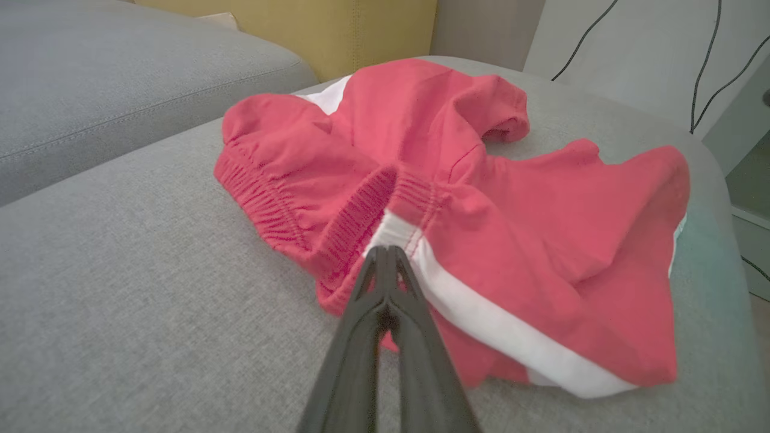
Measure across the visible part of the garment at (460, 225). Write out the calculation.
Actual span ≈ 26.7 cm
Edge pixels: (214, 173), (669, 270)
Span in the image = sqrt((669 - 214)^2 + (270 - 173)^2) = 465 px
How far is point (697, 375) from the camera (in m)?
0.143
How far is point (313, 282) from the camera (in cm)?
14.7
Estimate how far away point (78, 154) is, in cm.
34.9
